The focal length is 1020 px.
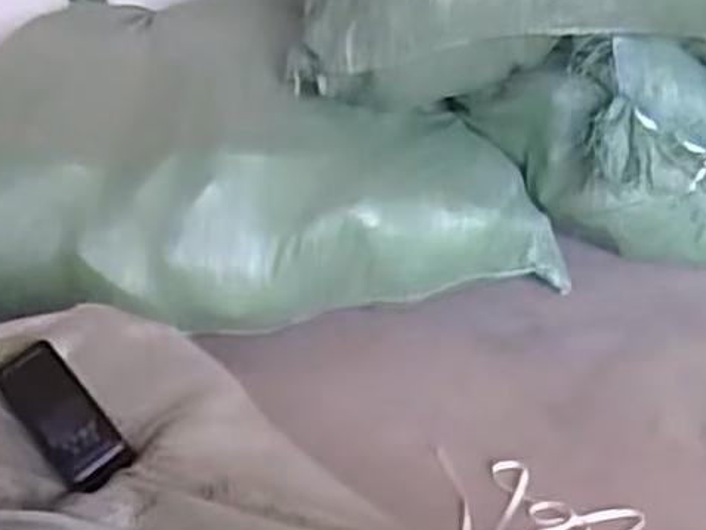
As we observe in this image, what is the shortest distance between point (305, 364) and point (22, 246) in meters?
0.36

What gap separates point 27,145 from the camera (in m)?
1.34

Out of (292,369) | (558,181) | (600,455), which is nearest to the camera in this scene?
(600,455)

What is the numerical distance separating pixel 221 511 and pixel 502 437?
0.44 metres

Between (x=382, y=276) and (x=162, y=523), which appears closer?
(x=162, y=523)

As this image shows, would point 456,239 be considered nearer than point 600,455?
No

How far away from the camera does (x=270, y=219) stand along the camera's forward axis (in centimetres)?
131.6

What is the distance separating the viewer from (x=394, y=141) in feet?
4.89

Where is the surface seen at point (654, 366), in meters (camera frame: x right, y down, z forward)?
(0.374, 0.126, 1.236)

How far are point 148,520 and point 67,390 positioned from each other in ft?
0.53

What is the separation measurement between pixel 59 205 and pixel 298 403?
38.3 cm

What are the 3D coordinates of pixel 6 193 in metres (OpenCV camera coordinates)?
(-0.421, -0.089, 1.306)

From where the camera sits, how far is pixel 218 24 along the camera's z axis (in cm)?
181.7

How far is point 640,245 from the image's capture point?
1.44m

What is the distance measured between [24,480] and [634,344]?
0.77 m

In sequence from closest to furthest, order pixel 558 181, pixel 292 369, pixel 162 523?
1. pixel 162 523
2. pixel 292 369
3. pixel 558 181

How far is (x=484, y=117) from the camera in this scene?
154.5 cm

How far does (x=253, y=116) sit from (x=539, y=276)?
1.482 ft

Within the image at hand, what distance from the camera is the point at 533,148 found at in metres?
1.44

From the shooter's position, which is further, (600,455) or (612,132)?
(612,132)

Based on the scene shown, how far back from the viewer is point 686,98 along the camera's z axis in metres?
1.35

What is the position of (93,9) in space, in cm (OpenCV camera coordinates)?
(-50.7, -50.5, 207.6)

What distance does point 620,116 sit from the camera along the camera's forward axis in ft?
4.27
